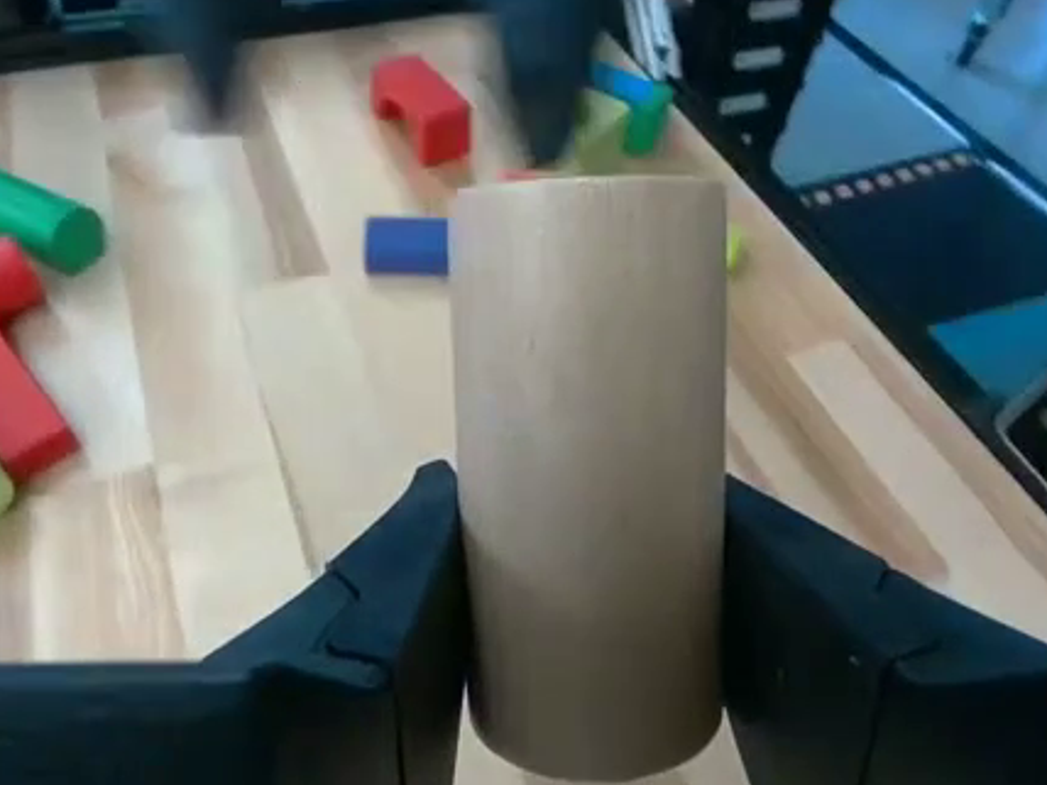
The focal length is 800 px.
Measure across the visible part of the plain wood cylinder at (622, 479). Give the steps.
Actual size ≈ 2.7 cm
Opposite edges: (461, 479), (720, 479)
Size in pixels = 720 − 461 = 259 px
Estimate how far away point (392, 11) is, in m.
0.518
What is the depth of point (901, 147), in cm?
185.8
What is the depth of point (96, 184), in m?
0.397
